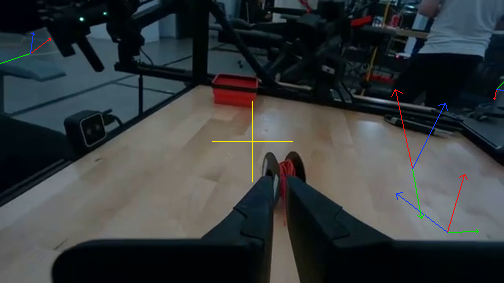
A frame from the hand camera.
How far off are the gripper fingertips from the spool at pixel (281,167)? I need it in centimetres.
approximately 19.5 cm
